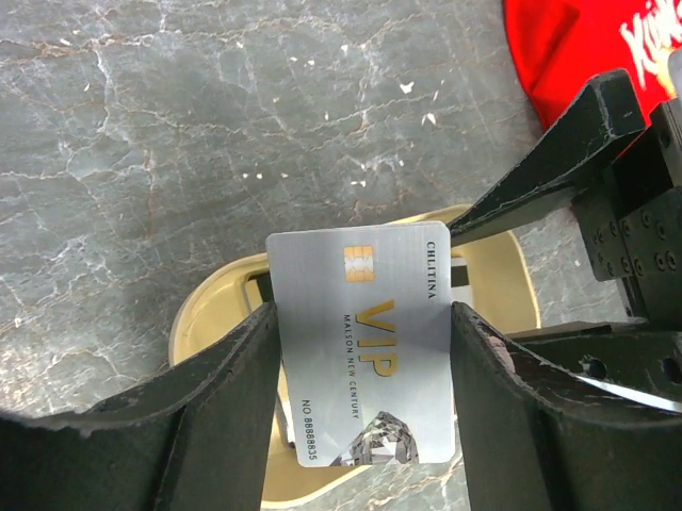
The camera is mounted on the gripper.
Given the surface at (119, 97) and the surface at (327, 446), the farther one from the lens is the surface at (119, 97).
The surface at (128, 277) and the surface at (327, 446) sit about 0.12 meters from each other.
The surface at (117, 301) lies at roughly 0.21 meters from the camera.
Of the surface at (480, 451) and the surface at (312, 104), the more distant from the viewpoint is the surface at (312, 104).
